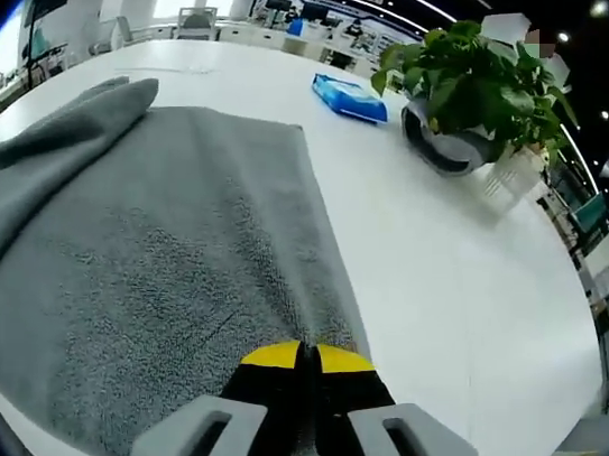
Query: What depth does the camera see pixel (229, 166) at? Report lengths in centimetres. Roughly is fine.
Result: 18 cm.
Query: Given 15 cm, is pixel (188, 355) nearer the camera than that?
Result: Yes.
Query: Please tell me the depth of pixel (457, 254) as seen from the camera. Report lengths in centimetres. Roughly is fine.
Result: I'd estimate 22 cm.
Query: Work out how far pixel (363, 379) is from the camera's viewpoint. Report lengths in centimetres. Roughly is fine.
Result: Its depth is about 7 cm.
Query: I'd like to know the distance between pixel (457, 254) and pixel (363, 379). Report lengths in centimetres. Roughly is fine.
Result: Roughly 20 cm in a straight line.
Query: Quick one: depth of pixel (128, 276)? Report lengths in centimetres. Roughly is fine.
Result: About 11 cm from the camera.
